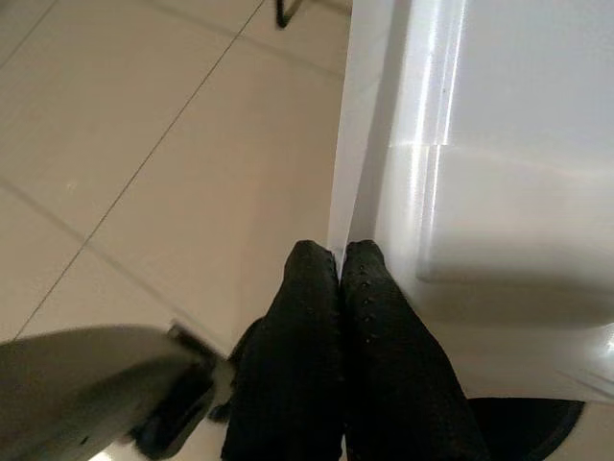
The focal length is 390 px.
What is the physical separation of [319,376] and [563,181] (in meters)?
0.082

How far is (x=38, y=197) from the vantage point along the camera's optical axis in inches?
31.35

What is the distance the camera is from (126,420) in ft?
0.917

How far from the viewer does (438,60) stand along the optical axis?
106 mm

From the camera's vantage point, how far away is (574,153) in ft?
0.320

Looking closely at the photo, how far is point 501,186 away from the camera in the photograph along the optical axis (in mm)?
106

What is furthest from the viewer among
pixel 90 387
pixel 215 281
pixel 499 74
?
pixel 215 281

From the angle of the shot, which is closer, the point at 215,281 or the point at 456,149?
the point at 456,149

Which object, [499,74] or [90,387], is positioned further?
[90,387]

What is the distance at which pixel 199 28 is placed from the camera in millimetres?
865

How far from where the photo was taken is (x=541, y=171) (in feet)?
0.335

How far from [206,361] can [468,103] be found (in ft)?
1.136

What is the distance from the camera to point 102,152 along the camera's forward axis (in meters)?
0.806

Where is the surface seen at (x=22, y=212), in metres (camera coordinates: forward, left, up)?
(0.788, 0.582, 0.025)

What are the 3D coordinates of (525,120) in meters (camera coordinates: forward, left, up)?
(0.105, -0.060, 0.028)

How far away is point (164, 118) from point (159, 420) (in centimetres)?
64.9

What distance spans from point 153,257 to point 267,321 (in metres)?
0.682

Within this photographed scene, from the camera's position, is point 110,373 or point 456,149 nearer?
point 456,149

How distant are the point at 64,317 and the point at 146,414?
48.0 centimetres

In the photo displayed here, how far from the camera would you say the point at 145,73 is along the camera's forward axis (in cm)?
84.8

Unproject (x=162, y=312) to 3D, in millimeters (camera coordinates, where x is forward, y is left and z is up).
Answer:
(651, 243, -148)

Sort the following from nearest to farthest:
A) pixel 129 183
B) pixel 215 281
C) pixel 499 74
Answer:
1. pixel 499 74
2. pixel 215 281
3. pixel 129 183

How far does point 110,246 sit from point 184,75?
1.287ft
